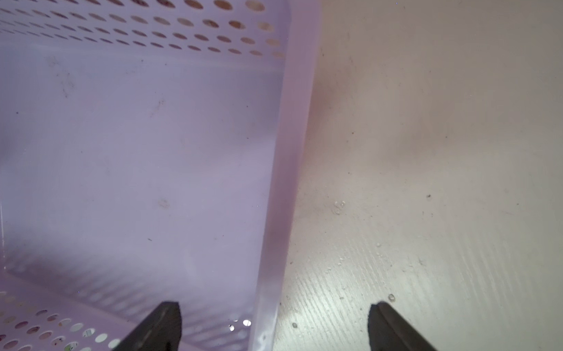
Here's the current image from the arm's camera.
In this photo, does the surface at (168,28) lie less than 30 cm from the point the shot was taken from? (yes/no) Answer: Yes.
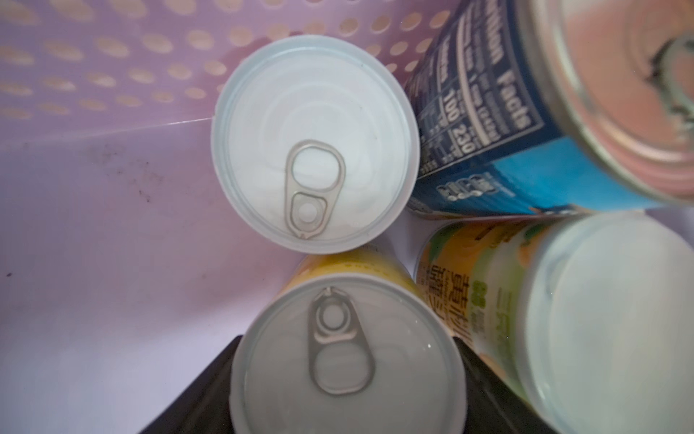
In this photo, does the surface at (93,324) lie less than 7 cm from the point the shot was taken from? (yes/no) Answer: No.
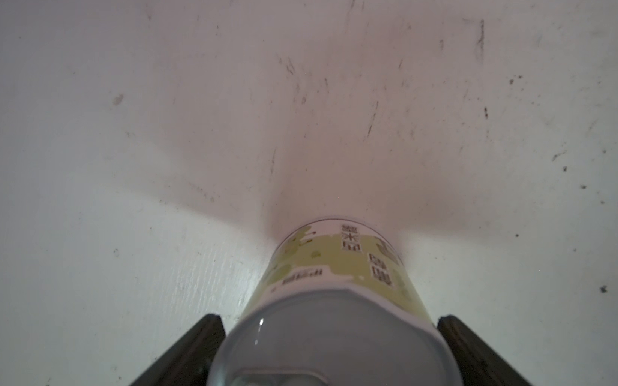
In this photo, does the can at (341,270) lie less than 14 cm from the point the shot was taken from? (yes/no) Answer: Yes.
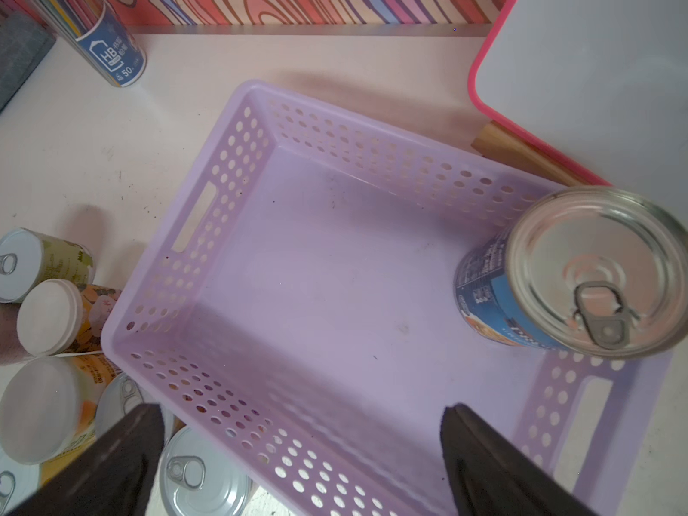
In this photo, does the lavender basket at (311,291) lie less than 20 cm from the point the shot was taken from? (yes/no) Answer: No.
